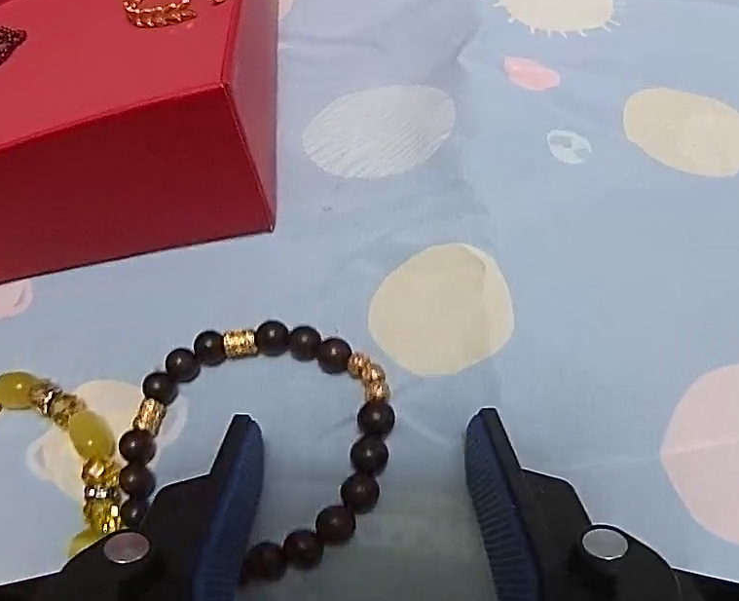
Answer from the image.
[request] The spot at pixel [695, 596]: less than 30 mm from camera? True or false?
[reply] false
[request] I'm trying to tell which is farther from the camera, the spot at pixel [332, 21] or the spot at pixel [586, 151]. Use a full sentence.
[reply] Between the spot at pixel [332, 21] and the spot at pixel [586, 151], the greater distance from the camera belongs to the spot at pixel [332, 21].
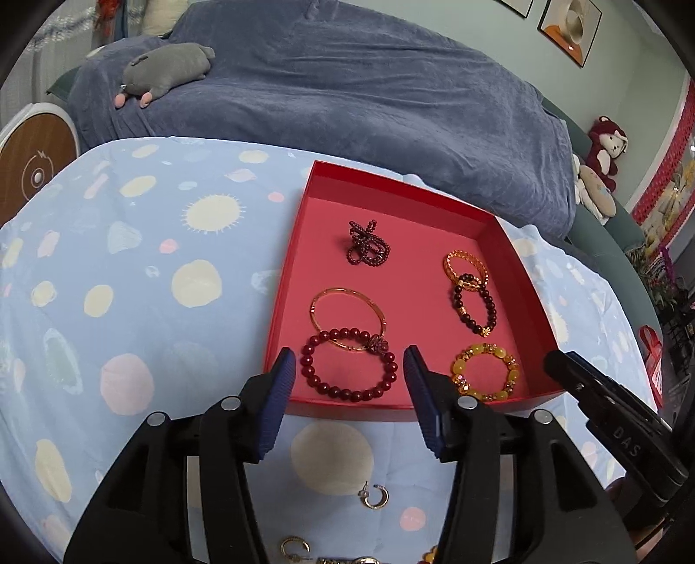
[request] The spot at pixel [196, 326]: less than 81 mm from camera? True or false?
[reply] false
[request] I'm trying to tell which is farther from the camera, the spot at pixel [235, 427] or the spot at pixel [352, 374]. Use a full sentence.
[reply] Between the spot at pixel [235, 427] and the spot at pixel [352, 374], the greater distance from the camera belongs to the spot at pixel [352, 374].
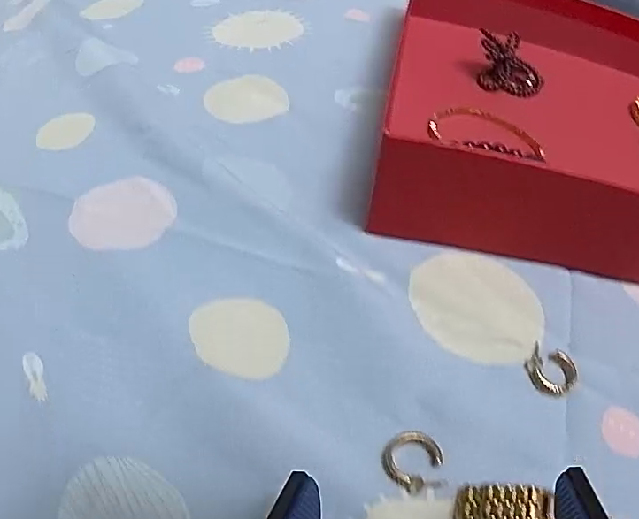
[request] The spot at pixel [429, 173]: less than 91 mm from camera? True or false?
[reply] false
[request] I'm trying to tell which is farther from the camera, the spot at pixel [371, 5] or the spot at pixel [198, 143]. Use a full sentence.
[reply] Between the spot at pixel [371, 5] and the spot at pixel [198, 143], the greater distance from the camera belongs to the spot at pixel [371, 5].
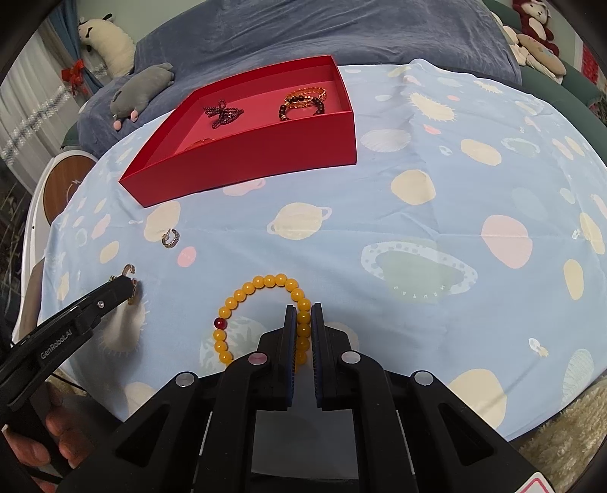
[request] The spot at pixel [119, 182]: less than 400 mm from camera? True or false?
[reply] true
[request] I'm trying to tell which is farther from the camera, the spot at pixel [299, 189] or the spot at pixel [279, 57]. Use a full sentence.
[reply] Between the spot at pixel [299, 189] and the spot at pixel [279, 57], the greater distance from the camera belongs to the spot at pixel [279, 57].
